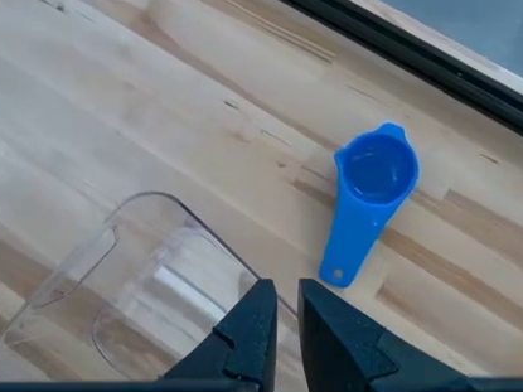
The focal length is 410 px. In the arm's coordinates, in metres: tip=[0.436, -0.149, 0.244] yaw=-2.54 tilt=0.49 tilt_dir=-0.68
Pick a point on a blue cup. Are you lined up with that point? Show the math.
Blue cup: pixel (369, 188)
Where the gripper would land: (306, 280)
Offset right in the picture ≈ 0.052 m
Offset up in the picture ≈ 0.076 m
Picture right, in the arm's axes = (cos(yaw), sin(yaw)) = (cos(-2.54), sin(-2.54)) = (-0.824, -0.566)
Picture up, in the arm's axes = (-sin(yaw), cos(yaw)) = (0.566, -0.824)
Move = offset right * picture right + offset up * picture up = 0.052 * (-0.824, -0.566) + 0.076 * (0.566, -0.824) = (0.000, -0.092) m
Target = tip + move = (0.436, -0.149) + (0.000, -0.092) = (0.436, -0.241) m
Distance to move = sqrt(0.000^2 + (-0.092)^2) = 0.092 m
Lined up (within 0.02 m)? 0.092 >= 0.02, so no
